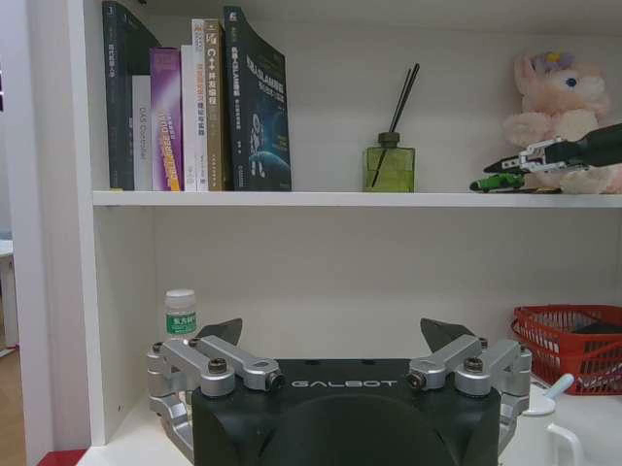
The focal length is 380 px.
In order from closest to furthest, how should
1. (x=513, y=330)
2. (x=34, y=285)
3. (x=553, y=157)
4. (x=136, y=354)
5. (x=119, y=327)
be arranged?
(x=553, y=157) → (x=119, y=327) → (x=136, y=354) → (x=34, y=285) → (x=513, y=330)

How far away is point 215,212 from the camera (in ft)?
1.708

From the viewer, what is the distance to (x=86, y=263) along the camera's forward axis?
17.54 inches

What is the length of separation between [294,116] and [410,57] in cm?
25.2

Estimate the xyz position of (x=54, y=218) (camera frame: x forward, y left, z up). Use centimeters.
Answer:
(72.0, 48.8, 3.8)

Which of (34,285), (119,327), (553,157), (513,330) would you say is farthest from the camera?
(513,330)

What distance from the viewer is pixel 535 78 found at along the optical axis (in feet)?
2.284

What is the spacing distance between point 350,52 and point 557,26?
39.8 cm

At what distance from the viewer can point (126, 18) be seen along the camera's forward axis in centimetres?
53.4

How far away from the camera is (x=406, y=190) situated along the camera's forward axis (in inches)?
28.62

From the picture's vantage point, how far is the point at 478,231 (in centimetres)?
78.3

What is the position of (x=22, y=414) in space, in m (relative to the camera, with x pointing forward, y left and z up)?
(1.912, 1.455, -0.881)

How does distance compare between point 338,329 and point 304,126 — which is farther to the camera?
point 338,329

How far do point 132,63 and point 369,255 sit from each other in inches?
20.54

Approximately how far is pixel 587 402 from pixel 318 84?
731 millimetres

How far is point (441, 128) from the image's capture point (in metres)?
0.757

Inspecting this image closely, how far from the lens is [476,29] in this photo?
730 mm

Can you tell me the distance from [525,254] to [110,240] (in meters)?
0.776

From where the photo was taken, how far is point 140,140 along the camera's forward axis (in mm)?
557

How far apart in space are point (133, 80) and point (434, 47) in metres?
0.549

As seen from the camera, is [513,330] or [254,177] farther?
[513,330]

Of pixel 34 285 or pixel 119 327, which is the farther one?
pixel 34 285

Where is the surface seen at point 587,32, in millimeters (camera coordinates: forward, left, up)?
(746, -540, 406)
